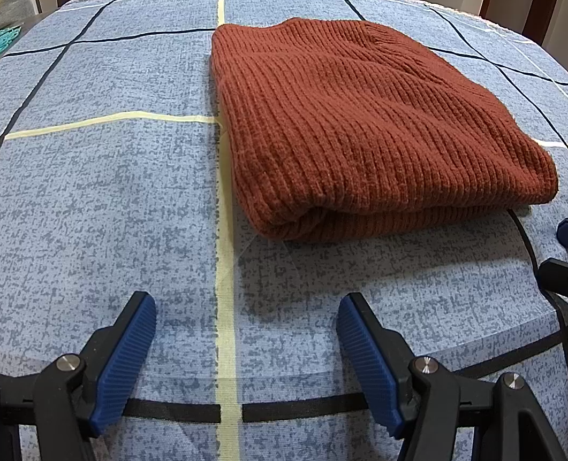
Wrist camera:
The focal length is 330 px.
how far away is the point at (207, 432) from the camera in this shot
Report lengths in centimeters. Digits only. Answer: 9.0
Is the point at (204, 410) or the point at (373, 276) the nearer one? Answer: point at (204, 410)
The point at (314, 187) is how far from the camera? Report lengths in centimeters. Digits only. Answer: 10.7
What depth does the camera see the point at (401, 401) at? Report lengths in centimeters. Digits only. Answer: 7.1
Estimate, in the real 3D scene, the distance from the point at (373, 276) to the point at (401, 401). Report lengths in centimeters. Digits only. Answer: 6.6
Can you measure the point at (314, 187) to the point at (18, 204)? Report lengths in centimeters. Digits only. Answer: 15.0
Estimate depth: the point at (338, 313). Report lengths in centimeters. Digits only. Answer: 11.8
